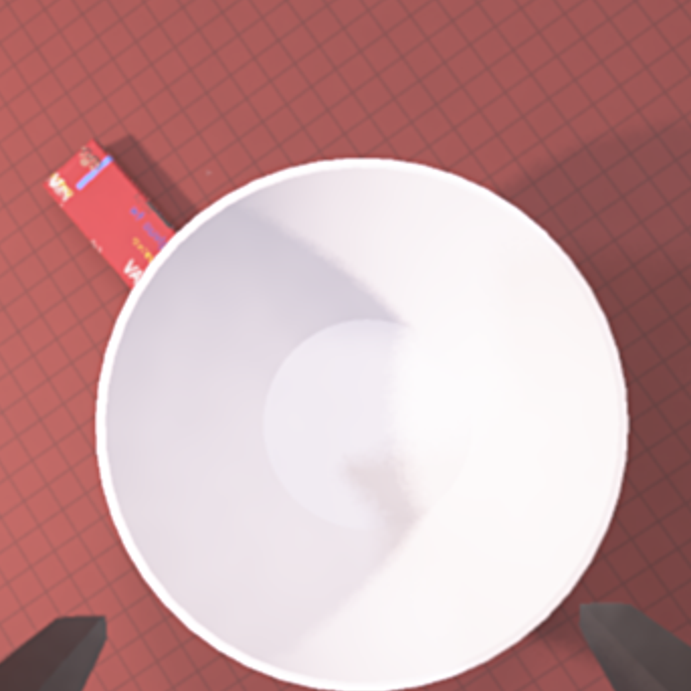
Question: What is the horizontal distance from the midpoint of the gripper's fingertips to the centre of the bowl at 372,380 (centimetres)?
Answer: 3.1cm.

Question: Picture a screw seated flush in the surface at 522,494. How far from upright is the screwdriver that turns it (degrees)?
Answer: 57 degrees.

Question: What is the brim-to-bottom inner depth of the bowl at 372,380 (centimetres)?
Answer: 5.4cm.

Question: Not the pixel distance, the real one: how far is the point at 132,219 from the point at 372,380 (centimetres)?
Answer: 9.6cm.

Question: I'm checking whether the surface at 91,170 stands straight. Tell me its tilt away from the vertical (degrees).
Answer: 90 degrees.

